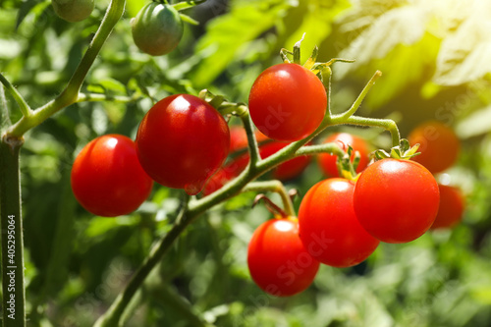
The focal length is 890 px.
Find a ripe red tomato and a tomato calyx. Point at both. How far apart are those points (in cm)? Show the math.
Ripe red tomato: at (183, 142), depth ≈ 27.3 cm
Tomato calyx: at (399, 151), depth ≈ 28.5 cm
Gap in the image plane ≈ 6.9 cm
Depth gap = 28.5 - 27.3 = 1.2 cm
Straight-line distance = √(gap in the image plane² + depth gap²) = √(6.9² + 1.2²) = 7.0 cm
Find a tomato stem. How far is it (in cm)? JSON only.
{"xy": [361, 95], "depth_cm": 27.7}
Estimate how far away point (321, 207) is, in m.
0.291
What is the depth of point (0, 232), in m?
0.289
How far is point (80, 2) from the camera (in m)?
0.274
